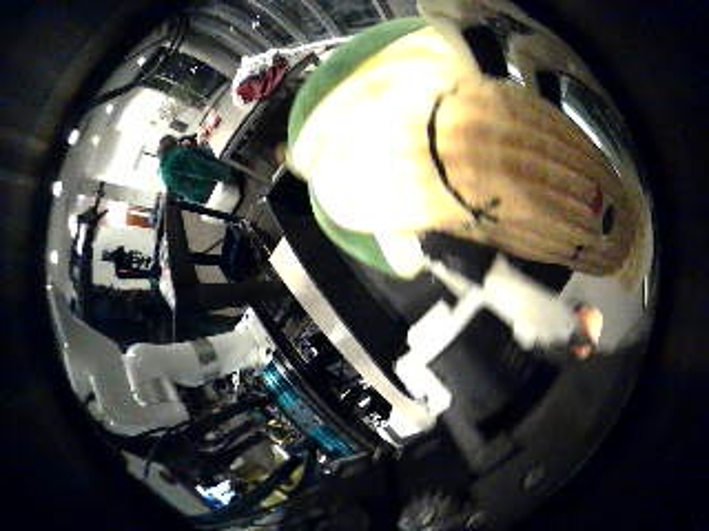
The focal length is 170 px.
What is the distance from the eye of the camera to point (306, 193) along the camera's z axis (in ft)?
1.11

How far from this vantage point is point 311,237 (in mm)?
313

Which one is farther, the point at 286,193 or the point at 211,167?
the point at 211,167

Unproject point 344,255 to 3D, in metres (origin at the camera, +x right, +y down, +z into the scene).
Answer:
(-0.017, -0.013, 0.352)

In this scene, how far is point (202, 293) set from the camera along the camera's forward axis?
42.7 cm

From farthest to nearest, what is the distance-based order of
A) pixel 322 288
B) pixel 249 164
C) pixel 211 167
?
pixel 249 164 > pixel 211 167 > pixel 322 288

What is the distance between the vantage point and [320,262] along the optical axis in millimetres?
273

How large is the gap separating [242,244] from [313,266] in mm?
1156

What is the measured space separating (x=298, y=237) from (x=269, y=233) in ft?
4.27

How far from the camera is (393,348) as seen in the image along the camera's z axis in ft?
0.77

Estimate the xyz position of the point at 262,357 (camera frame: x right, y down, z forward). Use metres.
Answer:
(-0.228, 0.243, 0.354)

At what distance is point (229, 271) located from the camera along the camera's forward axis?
1.18 m

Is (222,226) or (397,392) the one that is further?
(222,226)

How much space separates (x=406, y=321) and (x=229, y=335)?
16.29 inches

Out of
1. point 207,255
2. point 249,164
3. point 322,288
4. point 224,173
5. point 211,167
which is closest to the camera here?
point 322,288

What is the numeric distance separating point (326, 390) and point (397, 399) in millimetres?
170

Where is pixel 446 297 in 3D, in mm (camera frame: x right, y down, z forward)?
(168, 64, 271)

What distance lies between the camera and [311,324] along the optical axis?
1.00 metres

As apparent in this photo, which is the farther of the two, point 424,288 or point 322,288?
point 424,288

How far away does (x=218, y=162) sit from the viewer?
1.21 meters

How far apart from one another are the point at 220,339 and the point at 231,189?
71.69 inches

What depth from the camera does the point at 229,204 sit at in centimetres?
151.6

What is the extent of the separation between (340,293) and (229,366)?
13.06 inches
